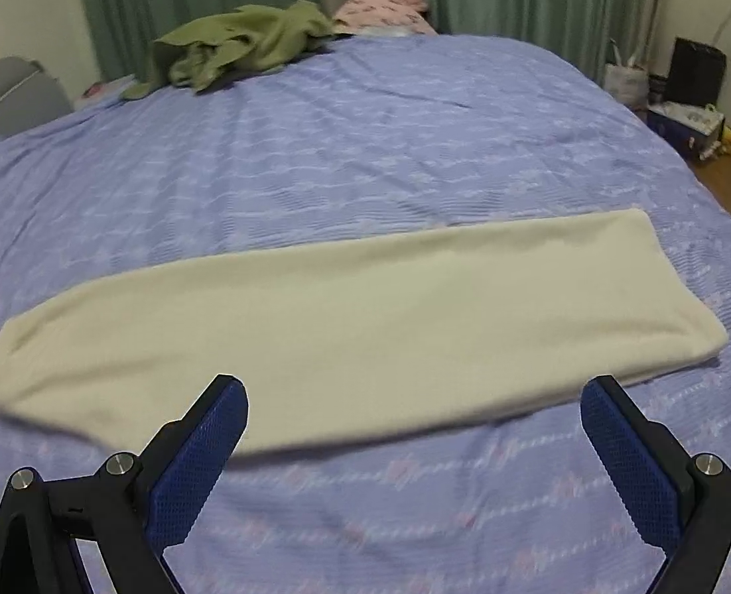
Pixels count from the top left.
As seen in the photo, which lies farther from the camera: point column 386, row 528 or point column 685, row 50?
point column 685, row 50
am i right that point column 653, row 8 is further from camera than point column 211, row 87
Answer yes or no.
Yes
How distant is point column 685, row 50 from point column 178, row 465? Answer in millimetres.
2542
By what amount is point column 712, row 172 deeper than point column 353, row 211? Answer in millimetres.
836
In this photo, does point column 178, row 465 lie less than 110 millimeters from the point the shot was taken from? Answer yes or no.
Yes
